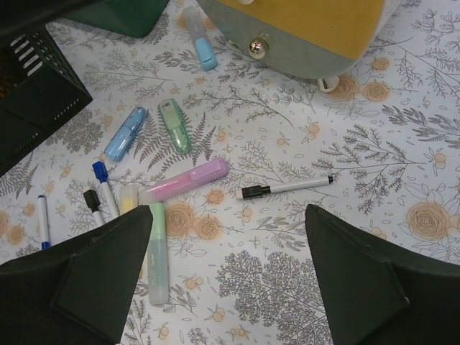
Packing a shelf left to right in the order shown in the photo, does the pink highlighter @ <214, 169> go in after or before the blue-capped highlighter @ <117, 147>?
After

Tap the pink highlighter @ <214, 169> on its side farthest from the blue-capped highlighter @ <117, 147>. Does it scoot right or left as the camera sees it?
Left

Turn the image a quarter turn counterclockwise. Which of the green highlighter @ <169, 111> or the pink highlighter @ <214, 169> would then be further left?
The green highlighter

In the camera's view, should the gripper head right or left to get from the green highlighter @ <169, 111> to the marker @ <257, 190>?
Right

